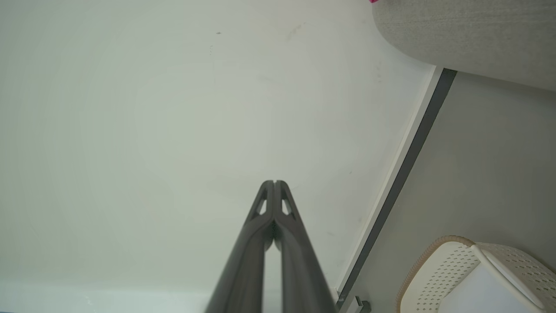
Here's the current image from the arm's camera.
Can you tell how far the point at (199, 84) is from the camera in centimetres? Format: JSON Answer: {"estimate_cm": 50.5}
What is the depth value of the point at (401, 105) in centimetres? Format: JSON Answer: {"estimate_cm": 56.2}
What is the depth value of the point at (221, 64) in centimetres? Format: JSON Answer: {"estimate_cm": 48.5}
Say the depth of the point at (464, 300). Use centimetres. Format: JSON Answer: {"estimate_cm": 41.2}
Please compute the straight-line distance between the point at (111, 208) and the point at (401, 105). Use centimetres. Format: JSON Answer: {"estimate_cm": 92.9}
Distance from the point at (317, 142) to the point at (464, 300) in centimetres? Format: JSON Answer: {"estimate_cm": 48.2}
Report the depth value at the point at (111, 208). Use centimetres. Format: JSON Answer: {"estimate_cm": 67.7}
